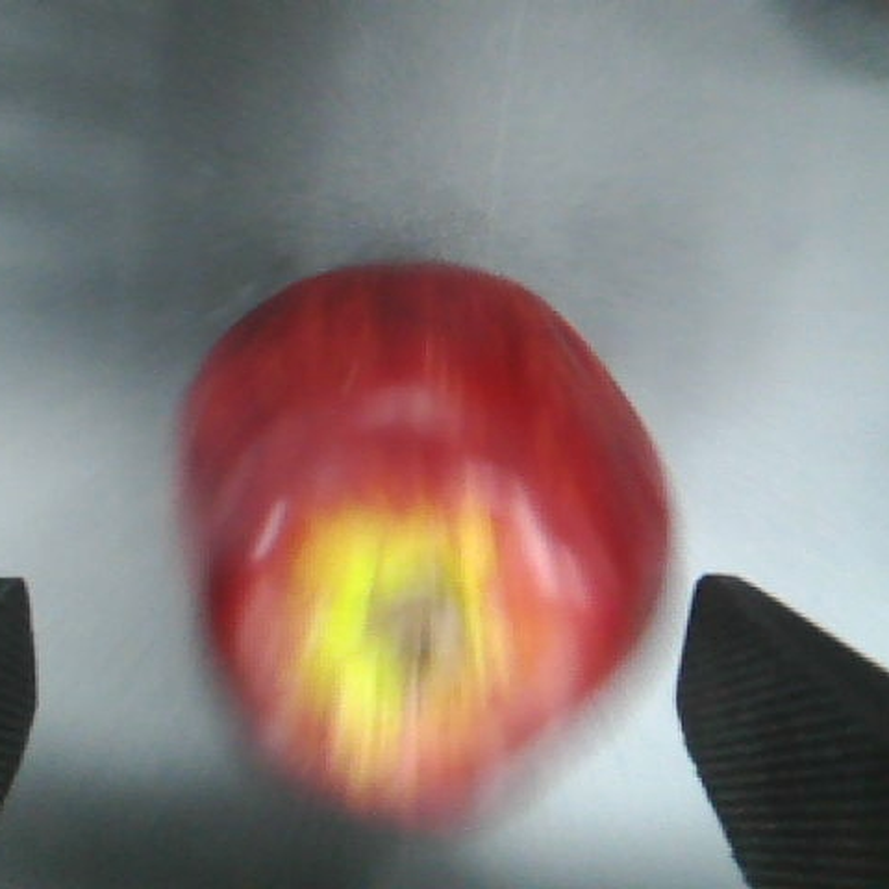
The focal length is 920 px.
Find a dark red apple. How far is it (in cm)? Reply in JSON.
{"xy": [428, 513], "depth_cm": 11.8}
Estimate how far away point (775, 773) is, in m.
0.10
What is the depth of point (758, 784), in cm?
10.3
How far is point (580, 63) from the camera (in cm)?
16.0
